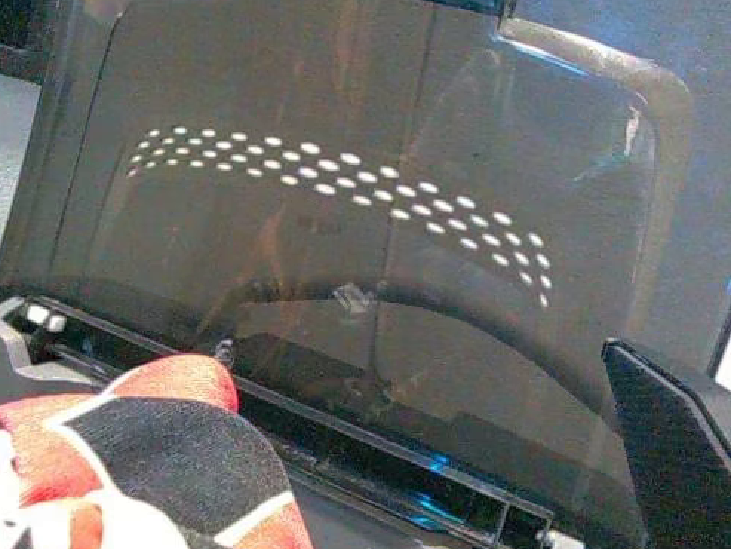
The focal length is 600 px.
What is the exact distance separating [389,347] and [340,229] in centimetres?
6.8

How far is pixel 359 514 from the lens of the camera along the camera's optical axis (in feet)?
1.007

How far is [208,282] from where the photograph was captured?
0.352 m

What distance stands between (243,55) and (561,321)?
230 millimetres

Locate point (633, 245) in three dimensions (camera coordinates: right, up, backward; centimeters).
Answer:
(12.8, 1.4, -29.0)

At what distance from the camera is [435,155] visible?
0.311 m

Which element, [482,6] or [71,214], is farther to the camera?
[71,214]

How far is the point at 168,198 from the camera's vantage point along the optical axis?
0.356m

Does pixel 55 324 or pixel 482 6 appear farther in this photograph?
pixel 55 324

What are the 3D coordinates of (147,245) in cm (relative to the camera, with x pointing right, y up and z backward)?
(-13.3, 1.8, -36.4)

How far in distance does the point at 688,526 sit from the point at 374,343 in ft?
0.809

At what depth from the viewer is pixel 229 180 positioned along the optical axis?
13.45 inches

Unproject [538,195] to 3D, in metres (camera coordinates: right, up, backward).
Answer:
(0.086, 0.040, -0.300)

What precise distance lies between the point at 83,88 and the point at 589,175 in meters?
0.310

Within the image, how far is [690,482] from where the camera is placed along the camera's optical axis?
3.15 inches

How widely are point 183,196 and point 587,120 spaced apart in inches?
8.88

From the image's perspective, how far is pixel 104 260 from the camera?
1.228 feet

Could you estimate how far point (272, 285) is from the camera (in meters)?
0.339

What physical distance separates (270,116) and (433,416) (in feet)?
0.610

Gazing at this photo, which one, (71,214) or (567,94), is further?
(71,214)

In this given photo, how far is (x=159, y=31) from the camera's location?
14.53 inches
